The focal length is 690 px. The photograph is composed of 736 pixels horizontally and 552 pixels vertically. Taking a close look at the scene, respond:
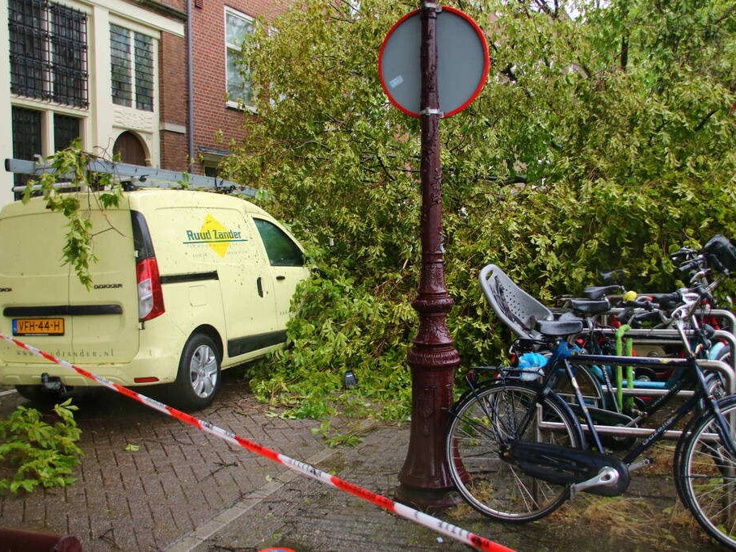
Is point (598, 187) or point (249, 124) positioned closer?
point (598, 187)

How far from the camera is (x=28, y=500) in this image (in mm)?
4295

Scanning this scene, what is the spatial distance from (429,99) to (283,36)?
6891mm

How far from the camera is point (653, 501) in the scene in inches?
154

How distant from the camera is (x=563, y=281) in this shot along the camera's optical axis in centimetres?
633

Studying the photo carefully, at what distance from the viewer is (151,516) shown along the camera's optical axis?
4.05m

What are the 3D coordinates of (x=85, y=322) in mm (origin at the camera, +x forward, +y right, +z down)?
(5687, -2334, 387)

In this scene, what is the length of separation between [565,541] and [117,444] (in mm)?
3470

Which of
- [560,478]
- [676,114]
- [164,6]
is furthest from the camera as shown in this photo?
[164,6]

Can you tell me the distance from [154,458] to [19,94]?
860 centimetres

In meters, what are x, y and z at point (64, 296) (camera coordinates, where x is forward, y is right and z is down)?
(5.74, -2.53, 0.17)

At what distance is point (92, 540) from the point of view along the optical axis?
374 cm

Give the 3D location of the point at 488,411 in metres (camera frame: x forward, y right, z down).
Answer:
(3.92, 0.69, 0.77)

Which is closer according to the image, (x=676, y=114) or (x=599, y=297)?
(x=599, y=297)

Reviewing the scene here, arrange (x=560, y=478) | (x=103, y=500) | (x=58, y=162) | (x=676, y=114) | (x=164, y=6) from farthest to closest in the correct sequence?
(x=164, y=6), (x=676, y=114), (x=58, y=162), (x=103, y=500), (x=560, y=478)

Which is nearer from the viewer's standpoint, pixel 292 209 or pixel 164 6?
pixel 292 209

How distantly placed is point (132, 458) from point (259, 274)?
2480mm

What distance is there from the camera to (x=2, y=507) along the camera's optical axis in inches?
165

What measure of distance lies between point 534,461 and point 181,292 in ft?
11.2

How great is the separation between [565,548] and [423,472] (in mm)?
898

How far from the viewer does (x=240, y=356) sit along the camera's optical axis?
262 inches

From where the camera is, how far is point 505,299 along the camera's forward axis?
482 centimetres

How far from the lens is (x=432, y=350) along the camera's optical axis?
402 centimetres
